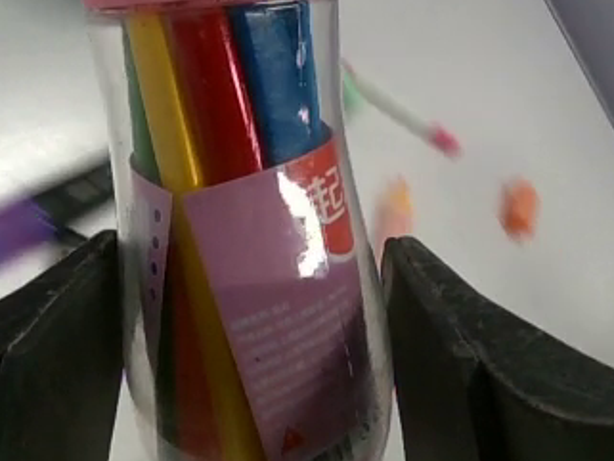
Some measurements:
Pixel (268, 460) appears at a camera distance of one hundred twenty-two millimetres.
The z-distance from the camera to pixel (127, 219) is one hundred twenty-four millimetres.
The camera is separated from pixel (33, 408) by ninety-three millimetres.
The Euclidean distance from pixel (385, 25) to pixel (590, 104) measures two hundred eighty-nine millimetres.
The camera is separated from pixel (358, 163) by five hundred twenty-nine millimetres.
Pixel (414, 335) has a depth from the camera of one hundred nineteen millimetres.
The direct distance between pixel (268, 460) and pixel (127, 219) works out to forty-five millimetres.
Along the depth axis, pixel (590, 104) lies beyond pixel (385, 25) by one hundred seventy-three millimetres.
